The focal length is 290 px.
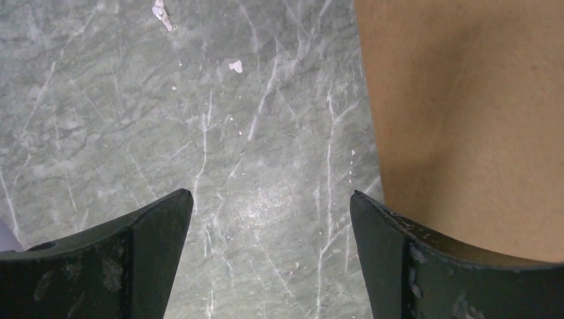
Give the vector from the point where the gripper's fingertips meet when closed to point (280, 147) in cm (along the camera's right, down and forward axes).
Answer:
(0.5, -3.1, 13.3)

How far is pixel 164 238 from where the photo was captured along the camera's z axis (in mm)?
115

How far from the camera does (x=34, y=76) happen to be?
0.903ft

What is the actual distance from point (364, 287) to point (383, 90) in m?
0.223

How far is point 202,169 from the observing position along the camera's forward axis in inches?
11.62

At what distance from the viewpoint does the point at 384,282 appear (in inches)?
3.91

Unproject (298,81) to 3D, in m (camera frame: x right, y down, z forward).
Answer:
(0.015, -0.073, 0.261)

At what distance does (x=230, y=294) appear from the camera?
0.346 m

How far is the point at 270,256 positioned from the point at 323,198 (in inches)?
3.69

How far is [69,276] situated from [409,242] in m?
0.086

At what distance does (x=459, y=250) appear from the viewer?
7.4 cm

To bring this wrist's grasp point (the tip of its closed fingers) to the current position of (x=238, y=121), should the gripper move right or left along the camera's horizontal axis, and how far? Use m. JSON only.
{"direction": "left", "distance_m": 0.035}

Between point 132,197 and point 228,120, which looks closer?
point 228,120

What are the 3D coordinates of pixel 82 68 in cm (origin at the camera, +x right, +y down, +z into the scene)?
(-18.8, -8.8, 26.9)

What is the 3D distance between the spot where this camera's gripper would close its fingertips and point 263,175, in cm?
14.5

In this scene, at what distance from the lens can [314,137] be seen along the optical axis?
10.91 inches

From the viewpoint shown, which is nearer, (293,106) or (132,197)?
(293,106)

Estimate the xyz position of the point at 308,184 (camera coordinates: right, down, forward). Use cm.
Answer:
(2.8, 2.4, 29.3)

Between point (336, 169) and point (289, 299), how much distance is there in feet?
0.572

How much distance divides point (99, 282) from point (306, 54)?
0.755ft

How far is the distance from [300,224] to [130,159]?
0.191 metres

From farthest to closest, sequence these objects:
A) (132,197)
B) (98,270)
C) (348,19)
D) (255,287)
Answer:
(255,287) → (132,197) → (348,19) → (98,270)

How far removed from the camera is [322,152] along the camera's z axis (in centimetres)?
28.2

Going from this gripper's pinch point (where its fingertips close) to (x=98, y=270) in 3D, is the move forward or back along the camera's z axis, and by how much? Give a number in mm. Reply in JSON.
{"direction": "back", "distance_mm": 76}

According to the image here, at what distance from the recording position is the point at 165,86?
27.0 centimetres

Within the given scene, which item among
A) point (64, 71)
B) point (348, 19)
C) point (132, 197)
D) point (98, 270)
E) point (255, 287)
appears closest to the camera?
point (98, 270)

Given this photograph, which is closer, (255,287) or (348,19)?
(348,19)
